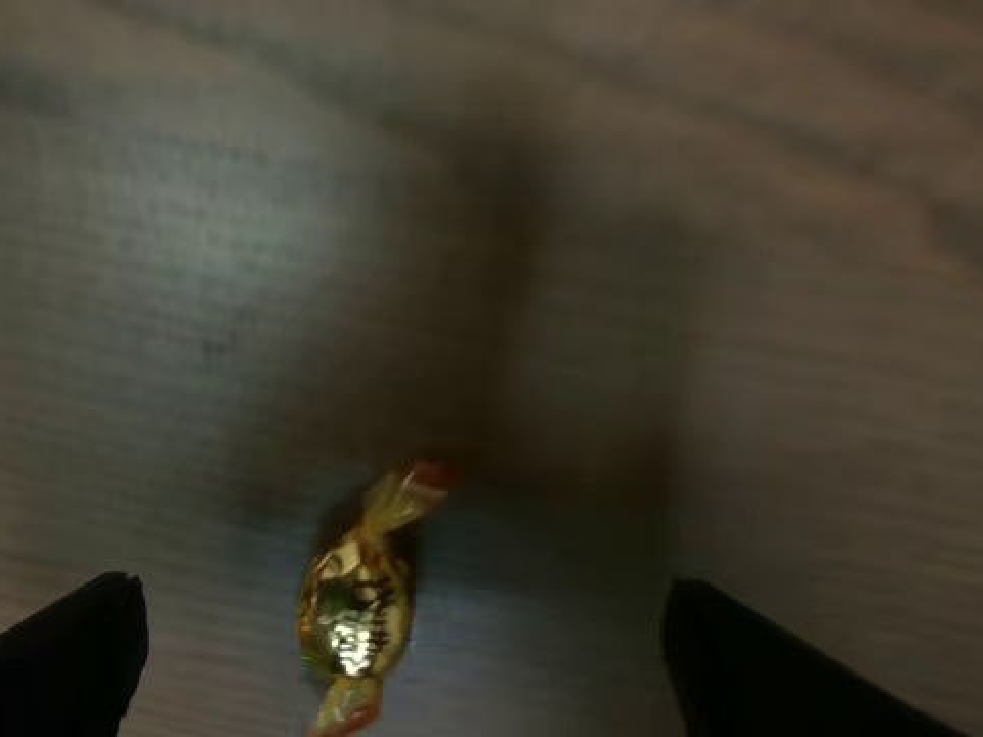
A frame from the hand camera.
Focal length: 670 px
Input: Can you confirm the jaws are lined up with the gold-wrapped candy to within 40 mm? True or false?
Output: True
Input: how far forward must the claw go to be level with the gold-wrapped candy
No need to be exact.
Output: 9 mm
